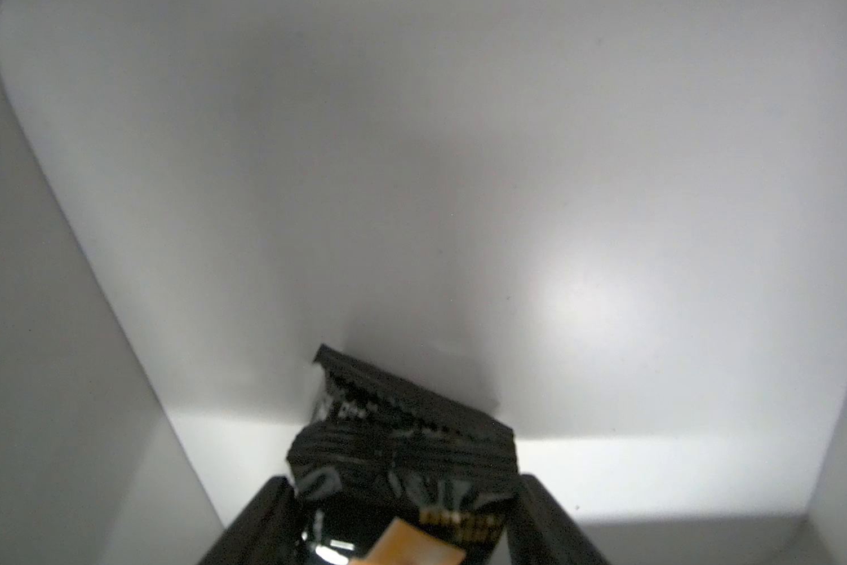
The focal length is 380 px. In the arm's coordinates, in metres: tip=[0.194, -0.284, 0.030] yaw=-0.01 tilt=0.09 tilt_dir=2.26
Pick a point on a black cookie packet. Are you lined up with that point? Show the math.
Black cookie packet: at (405, 445)
Where the gripper would land: (390, 501)
Offset right in the image: about 0.004 m
Offset up in the image: about 0.021 m
Image right, in the arm's axes = (cos(yaw), sin(yaw)) = (cos(-0.01), sin(-0.01)) = (1.000, -0.010)
Image up, in the arm's axes = (-sin(yaw), cos(yaw)) = (0.010, 1.000)
Move = offset right * image right + offset up * image up = 0.004 * (1.000, -0.010) + 0.021 * (0.010, 1.000) = (0.004, 0.021) m
New position = tip + move = (0.194, -0.284) + (0.004, 0.021) = (0.198, -0.263) m
Distance to move = sqrt(0.004^2 + 0.021^2) = 0.021 m
Lined up (within 0.02 m)? 0.021 >= 0.02, so no
